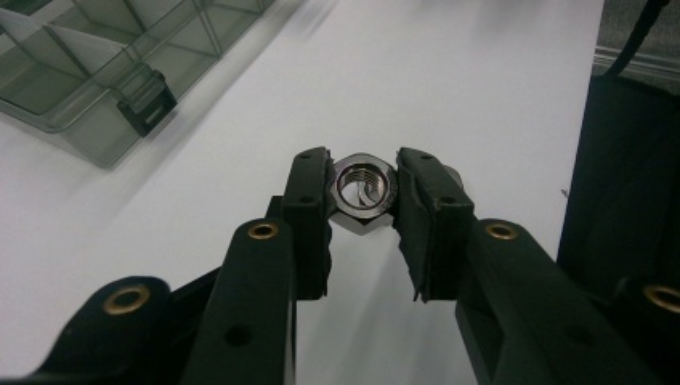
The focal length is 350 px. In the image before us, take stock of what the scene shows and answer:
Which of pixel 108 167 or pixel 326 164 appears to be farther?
pixel 108 167

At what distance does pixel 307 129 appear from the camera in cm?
17.9

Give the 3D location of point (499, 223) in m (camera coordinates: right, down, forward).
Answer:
(0.036, 0.007, 0.079)

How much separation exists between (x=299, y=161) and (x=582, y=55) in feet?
0.587

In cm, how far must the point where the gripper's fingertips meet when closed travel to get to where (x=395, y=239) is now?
3.7

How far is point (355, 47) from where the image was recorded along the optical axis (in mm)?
211

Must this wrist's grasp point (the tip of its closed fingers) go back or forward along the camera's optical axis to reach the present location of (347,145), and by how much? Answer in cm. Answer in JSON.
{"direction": "forward", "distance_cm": 5.9}

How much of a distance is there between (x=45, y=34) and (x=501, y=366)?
25.2 centimetres

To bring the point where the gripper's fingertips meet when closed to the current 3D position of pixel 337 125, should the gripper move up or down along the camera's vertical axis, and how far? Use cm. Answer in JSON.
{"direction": "up", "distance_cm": 3.6}

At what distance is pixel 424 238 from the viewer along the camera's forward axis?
8.5 centimetres

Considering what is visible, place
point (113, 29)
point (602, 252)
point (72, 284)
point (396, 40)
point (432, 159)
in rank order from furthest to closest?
point (113, 29) > point (396, 40) > point (602, 252) > point (72, 284) > point (432, 159)

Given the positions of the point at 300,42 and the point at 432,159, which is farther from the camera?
the point at 300,42

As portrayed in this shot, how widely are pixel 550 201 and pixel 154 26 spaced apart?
19.8 cm

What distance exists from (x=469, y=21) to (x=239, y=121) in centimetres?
15.2

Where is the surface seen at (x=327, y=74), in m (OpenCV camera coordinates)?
(-0.007, -0.068, 0.200)

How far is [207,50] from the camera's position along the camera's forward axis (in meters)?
0.206

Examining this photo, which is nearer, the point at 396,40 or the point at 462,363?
the point at 462,363

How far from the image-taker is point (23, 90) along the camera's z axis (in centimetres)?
18.4

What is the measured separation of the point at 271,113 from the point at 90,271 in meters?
0.112

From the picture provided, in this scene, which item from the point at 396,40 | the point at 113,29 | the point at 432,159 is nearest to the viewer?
the point at 432,159

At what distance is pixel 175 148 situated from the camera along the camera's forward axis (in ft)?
0.596

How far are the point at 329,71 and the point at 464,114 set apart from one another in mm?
80

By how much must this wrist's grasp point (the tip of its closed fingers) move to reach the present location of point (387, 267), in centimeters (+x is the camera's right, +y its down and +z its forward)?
(0.9, 2.7, 2.4)

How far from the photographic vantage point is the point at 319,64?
8.10 inches

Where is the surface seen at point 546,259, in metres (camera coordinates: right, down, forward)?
(0.040, 0.013, 0.068)

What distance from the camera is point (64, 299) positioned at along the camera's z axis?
14.2 centimetres

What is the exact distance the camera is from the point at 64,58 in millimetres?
197
